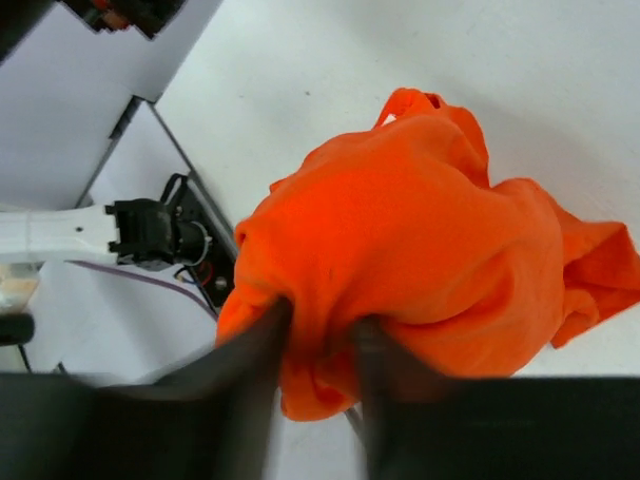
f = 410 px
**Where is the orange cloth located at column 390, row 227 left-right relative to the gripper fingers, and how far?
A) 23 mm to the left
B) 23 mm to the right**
B

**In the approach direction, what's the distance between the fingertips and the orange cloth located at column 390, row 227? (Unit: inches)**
0.3 in.

